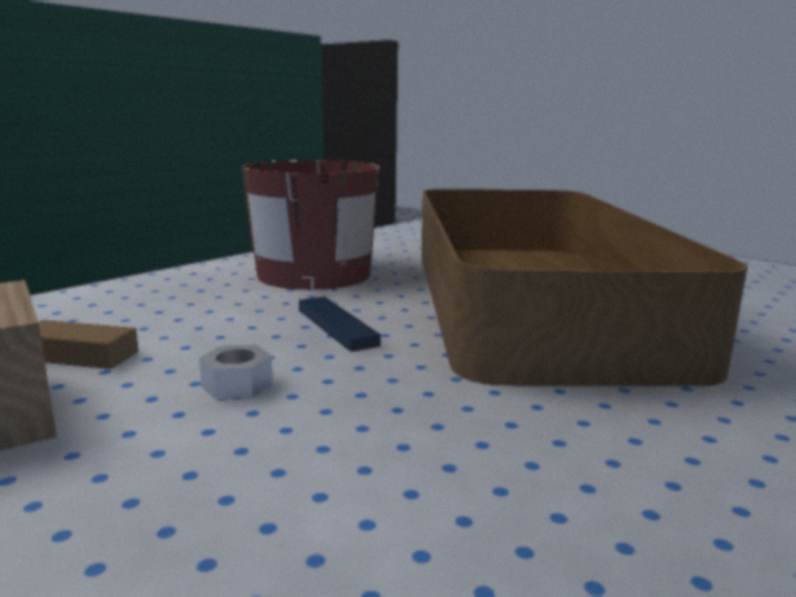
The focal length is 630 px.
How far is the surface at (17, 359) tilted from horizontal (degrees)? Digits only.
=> 90
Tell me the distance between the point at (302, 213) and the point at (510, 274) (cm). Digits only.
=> 21.4
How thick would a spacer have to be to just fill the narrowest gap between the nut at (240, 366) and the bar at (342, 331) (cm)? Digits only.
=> 5.9
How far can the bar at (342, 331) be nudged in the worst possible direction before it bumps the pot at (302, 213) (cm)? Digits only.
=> 4.4
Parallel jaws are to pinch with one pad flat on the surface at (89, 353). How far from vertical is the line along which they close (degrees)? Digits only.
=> 90
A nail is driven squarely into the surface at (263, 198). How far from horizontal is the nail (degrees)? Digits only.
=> 4
